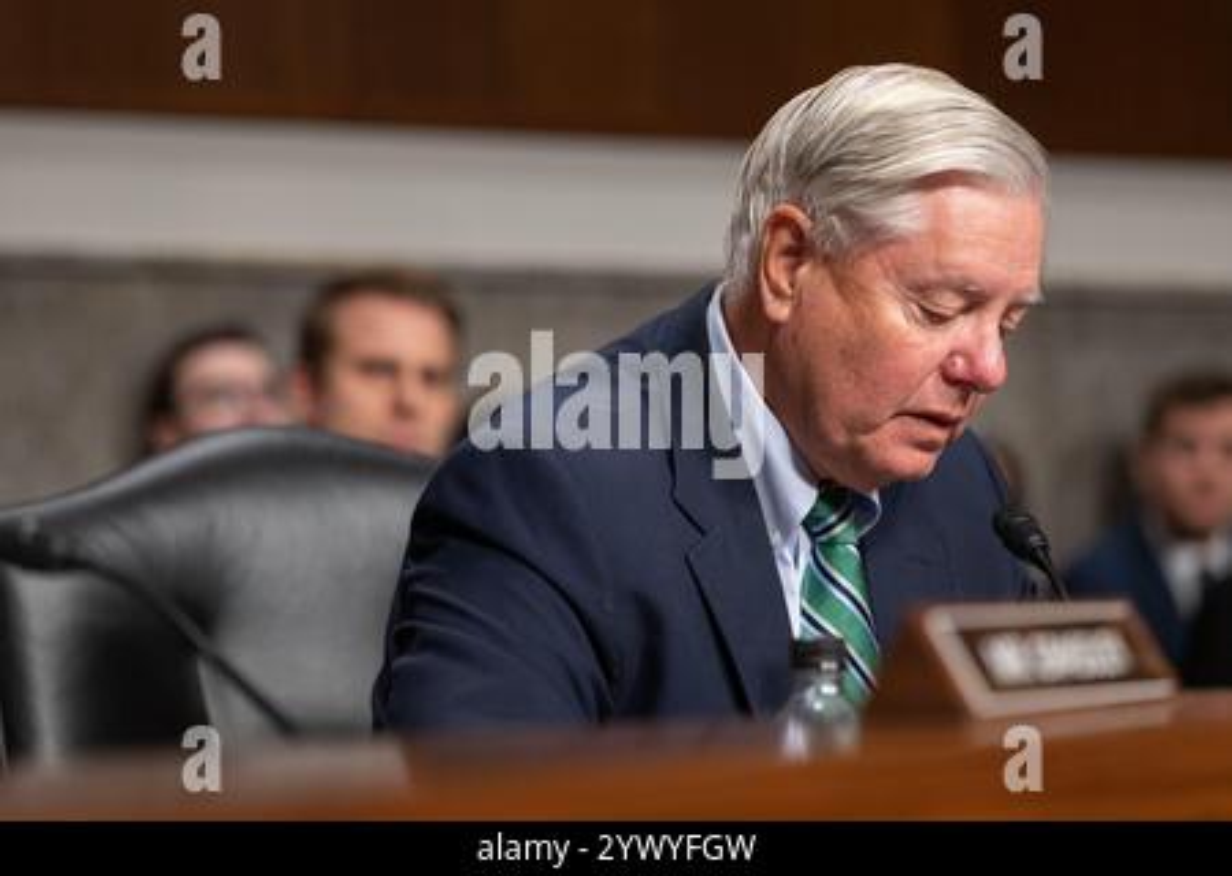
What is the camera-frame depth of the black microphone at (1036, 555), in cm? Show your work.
Edge pixels: (1005, 507), (1060, 599)
True size parallel to the image plane ≈ 5.9 cm
Size in the image = √((1060 - 1005)² + (599 - 507)²) = 107 px
Focal length ≈ 9400 px
Depth = focal length · true size / size in the image = 9400 · 5.9 / 107 = 518.3 cm
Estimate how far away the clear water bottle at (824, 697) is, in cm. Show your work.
Edge pixels: (819, 637), (819, 753)
True size parallel to the image plane ≈ 6.2 cm
Size in the image = 753 - 637 = 116 px
Depth = focal length · true size / size in the image = 9400 · 6.2 / 116 = 502.4 cm
